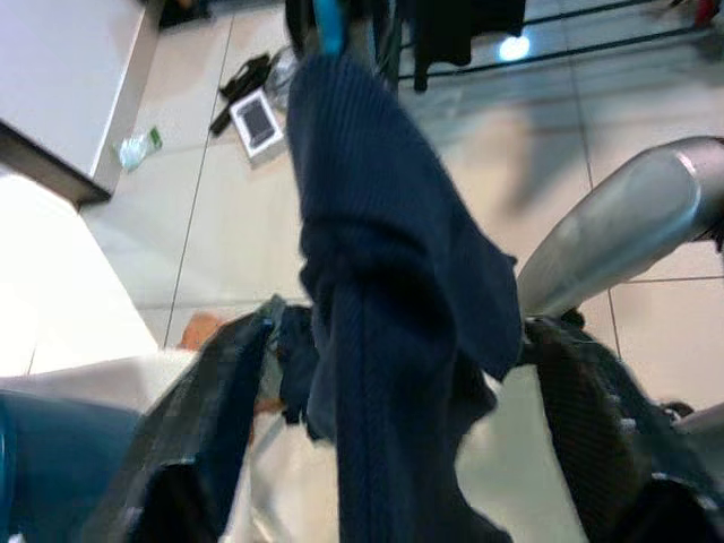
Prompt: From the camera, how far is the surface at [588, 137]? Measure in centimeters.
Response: Roughly 111.6 cm.

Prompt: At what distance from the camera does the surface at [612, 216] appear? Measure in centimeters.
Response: Roughly 41.2 cm.

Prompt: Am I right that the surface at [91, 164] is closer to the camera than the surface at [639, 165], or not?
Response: No.

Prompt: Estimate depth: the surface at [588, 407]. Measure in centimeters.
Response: Roughly 7.8 cm.

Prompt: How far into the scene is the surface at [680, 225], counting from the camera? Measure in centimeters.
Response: Roughly 36.5 cm.

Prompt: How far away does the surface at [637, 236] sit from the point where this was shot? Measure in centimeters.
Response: Roughly 39.6 cm.

